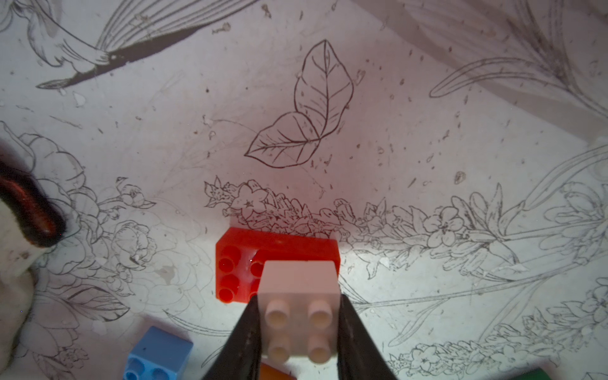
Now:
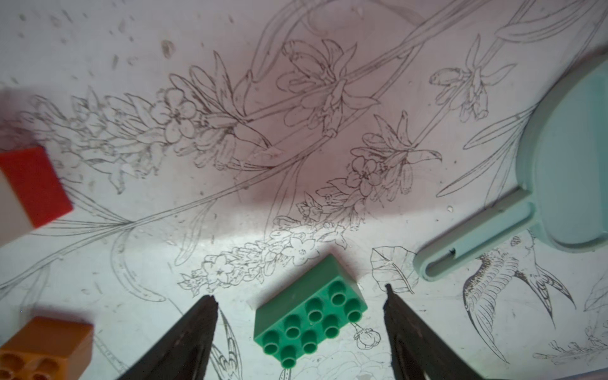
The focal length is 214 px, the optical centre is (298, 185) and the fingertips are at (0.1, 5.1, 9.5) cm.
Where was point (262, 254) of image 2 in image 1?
[471, 353]
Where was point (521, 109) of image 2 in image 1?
out of view
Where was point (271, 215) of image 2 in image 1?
[494, 321]
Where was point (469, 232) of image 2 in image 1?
out of view
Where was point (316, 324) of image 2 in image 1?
out of view
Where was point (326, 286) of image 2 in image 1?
out of view
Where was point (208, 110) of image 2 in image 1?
[473, 227]
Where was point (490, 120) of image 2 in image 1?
out of view
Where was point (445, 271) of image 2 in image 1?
out of view
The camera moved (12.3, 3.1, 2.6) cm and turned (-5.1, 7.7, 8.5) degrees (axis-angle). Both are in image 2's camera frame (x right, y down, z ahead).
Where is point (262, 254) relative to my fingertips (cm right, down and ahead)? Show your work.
Same point in image 1: (471, 353)
Lens distortion: small
Corrected for the turn = (471, 353) rotated by (5.1, -7.7, -8.5) degrees = (438, 290)
Shift in x = 438 - 262 = 176 px
Pixels from centre = 438 - 298 = 140 px
Depth = (focal length * move right - pixels from centre * move ahead) / shift = (214 * 12.3 - 140 * 2.6) / 176 = (2632.2 - 364) / 176 = 2268.2 / 176 = 12.9 cm
Right of the camera: about -2.2 cm
Down from the camera: about 3.8 cm
Offset = (right, down, depth) - fingertips = (-2.2, 3.8, 12.9) - (0.1, 5.1, 9.5) = (-2.3, -1.3, 3.4) cm
Between the fingers? no
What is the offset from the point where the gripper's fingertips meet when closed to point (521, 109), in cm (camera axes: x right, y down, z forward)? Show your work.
Same point in image 1: out of view, so can't triangulate
Depth: about 12.1 cm
Right of the camera: about 12.6 cm
Down from the camera: about -4.0 cm
Offset = (right, down, depth) - fingertips = (12.6, -4.0, 12.1) - (0.1, 5.1, 9.5) = (12.5, -9.1, 2.6) cm
Between the fingers? no
